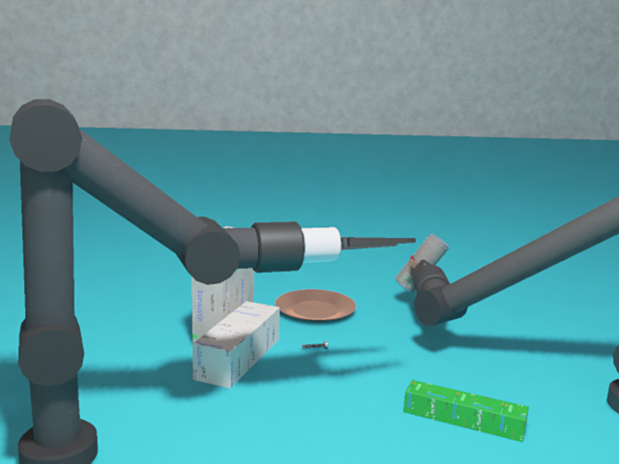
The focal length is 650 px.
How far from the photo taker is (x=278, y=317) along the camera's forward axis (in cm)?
127.4

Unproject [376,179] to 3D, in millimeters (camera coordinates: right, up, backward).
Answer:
(303, 237, -2934)

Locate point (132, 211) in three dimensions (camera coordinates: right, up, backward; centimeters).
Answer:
(-22.7, 2.7, -84.1)

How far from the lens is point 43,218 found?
78.7 cm

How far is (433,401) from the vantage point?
3.361ft

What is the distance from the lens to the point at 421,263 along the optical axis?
54.18 inches

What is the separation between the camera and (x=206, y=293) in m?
1.207

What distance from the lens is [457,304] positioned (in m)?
1.190

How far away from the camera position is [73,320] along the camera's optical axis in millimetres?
856

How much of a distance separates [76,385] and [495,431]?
0.616 metres

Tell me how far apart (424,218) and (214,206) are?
74.4 cm

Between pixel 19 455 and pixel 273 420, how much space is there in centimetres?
35.9

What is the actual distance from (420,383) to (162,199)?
0.518 meters

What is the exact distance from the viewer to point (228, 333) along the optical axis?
115.0 cm

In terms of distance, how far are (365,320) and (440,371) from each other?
0.828ft

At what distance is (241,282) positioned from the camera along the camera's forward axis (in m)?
1.274

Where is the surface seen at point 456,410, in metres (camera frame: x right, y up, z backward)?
(0.228, -0.277, -1.012)

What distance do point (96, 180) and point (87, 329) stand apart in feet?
1.954
